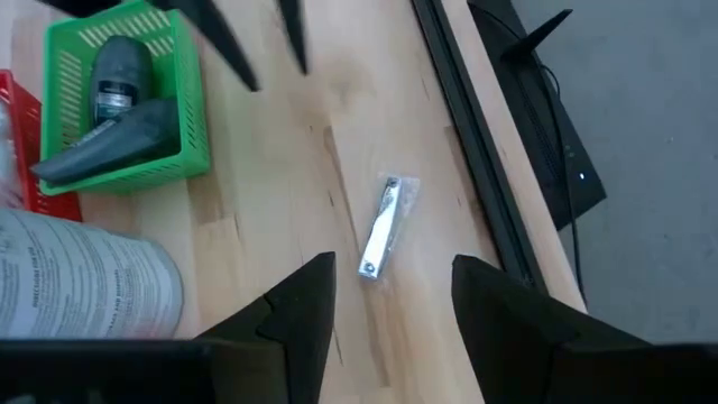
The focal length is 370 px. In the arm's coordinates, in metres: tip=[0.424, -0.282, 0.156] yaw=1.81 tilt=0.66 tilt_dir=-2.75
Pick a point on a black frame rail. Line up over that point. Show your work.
Black frame rail: pixel (519, 264)
Going straight down, the gripper lands at: (399, 293)
Gap right in the picture ≈ 0.083 m
Gap up in the picture ≈ 0.019 m
Picture right, in the arm's axes = (cos(yaw), sin(yaw)) = (cos(1.81), sin(1.81)) = (-0.237, 0.972)
Picture up, in the arm's axes = (-sin(yaw), cos(yaw)) = (-0.972, -0.237)
Move = gap right · picture right + gap up · picture up = 0.083 · (-0.237, 0.972) + 0.019 · (-0.972, -0.237) = (-0.038, 0.076) m
New position = tip + move = (0.424, -0.282) + (-0.038, 0.076) = (0.386, -0.206) m
Length of the move = √((-0.038)² + 0.076²) = 0.085 m
Lined up before moving (within 0.02 m)? 0.085 ≥ 0.02, so no
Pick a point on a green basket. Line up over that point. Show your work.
Green basket: pixel (75, 37)
Going straight down, the gripper lands at: (399, 293)
Gap right in the picture ≈ -0.268 m
Gap up in the picture ≈ 0.207 m
Picture right, in the arm's axes = (cos(yaw), sin(yaw)) = (cos(1.81), sin(1.81)) = (-0.237, 0.972)
Picture up, in the arm's axes = (-sin(yaw), cos(yaw)) = (-0.972, -0.237)
Move = gap right · picture right + gap up · picture up = -0.268 · (-0.237, 0.972) + 0.207 · (-0.972, -0.237) = (-0.138, -0.310) m
New position = tip + move = (0.424, -0.282) + (-0.138, -0.310) = (0.286, -0.592) m
Length of the move = √((-0.138)² + (-0.310)²) = 0.339 m
Lined up before moving (within 0.02 m)? 0.339 ≥ 0.02, so no
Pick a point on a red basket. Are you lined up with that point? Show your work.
Red basket: pixel (61, 207)
Going straight down, the gripper lands at: (399, 293)
Gap right in the picture ≈ -0.270 m
Gap up in the picture ≈ 0.066 m
Picture right, in the arm's axes = (cos(yaw), sin(yaw)) = (cos(1.81), sin(1.81)) = (-0.237, 0.972)
Picture up, in the arm's axes = (-sin(yaw), cos(yaw)) = (-0.972, -0.237)
Move = gap right · picture right + gap up · picture up = -0.270 · (-0.237, 0.972) + 0.066 · (-0.972, -0.237) = (0.000, -0.278) m
New position = tip + move = (0.424, -0.282) + (0.000, -0.278) = (0.424, -0.560) m
Length of the move = √(0.000² + (-0.278)²) = 0.278 m
Lined up (within 0.02 m)? 0.278 ≥ 0.02, so no
